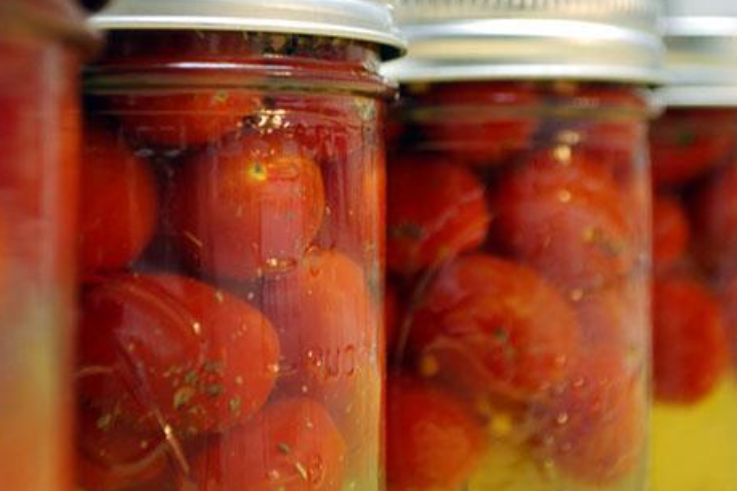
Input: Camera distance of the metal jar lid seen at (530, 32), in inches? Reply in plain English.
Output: I'd say 22.0 inches.
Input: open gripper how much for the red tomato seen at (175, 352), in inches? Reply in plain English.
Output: Approximately 1.4 inches.
